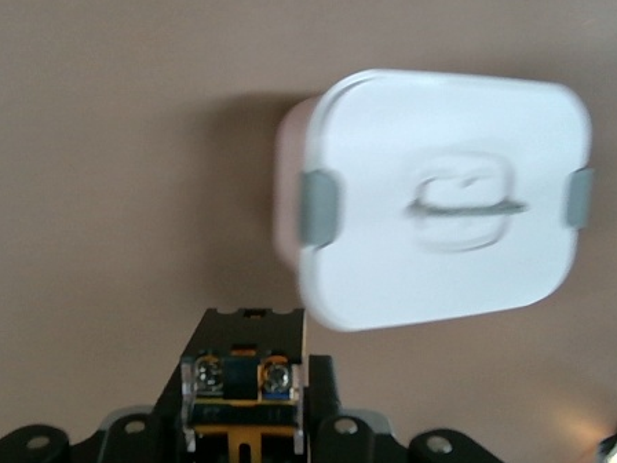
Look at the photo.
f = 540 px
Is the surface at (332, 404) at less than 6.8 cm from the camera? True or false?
False
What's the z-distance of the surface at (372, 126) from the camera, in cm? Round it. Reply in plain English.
Seen from the camera, the surface at (372, 126) lies at a depth of 46 cm.
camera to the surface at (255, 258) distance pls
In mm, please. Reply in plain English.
The camera is separated from the surface at (255, 258) by 612 mm.
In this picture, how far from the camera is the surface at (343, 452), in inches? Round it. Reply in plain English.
The surface at (343, 452) lies at roughly 4 in from the camera.
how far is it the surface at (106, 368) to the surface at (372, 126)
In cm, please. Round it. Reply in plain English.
A string stretched from the surface at (106, 368) to the surface at (372, 126) would measure 38 cm.
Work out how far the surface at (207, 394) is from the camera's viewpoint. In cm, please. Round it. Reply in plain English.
Relative to the camera, the surface at (207, 394) sits at a depth of 12 cm.
